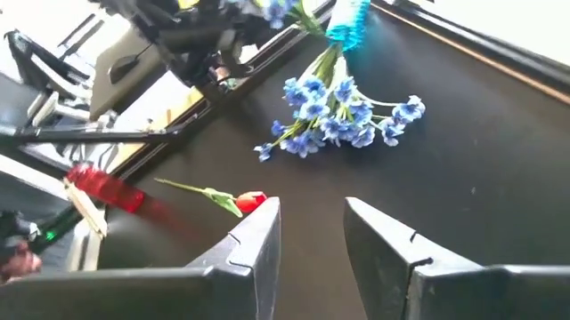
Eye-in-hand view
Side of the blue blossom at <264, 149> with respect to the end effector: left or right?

Left.

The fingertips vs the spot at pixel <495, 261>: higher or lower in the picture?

Higher.

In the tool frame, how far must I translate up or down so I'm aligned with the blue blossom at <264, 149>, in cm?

Down 10.2 cm.

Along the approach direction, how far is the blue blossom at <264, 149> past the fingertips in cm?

37.4 cm.

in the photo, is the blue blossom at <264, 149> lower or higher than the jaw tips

Higher.

